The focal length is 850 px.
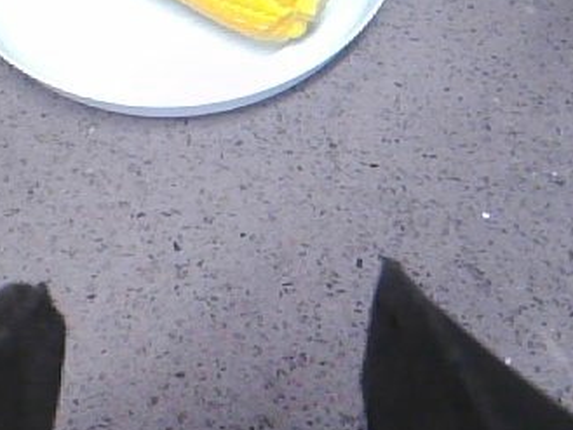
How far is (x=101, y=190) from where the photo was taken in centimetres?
30.1

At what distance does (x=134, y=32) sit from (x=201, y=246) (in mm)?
97

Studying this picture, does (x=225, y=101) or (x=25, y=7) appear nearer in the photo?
(x=225, y=101)

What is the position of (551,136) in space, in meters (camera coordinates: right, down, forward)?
(0.095, -0.029, 0.318)

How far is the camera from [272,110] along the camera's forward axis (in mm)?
319

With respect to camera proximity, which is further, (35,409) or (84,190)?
(84,190)

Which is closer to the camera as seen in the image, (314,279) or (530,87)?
(314,279)

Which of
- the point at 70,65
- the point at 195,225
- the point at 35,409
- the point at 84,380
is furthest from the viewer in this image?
the point at 70,65

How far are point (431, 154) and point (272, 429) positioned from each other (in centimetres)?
11.4

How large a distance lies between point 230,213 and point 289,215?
0.81 inches

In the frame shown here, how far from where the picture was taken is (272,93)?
12.08 inches

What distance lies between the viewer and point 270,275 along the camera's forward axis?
0.288 m

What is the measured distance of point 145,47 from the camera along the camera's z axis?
1.075ft

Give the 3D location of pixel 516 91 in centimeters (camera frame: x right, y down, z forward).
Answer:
(8.6, -4.7, 32.7)

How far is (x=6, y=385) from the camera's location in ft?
0.327

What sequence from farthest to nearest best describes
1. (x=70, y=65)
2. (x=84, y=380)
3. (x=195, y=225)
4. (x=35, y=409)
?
(x=70, y=65) > (x=195, y=225) > (x=84, y=380) > (x=35, y=409)

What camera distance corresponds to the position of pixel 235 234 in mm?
295

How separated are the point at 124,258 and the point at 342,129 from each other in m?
0.093

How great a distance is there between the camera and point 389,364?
11.8cm

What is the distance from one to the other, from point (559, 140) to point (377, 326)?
8.45 inches

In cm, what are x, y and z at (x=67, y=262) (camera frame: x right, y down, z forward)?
(-7.5, 1.6, 28.7)

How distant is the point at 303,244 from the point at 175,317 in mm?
50

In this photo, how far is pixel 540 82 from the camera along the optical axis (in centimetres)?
32.9
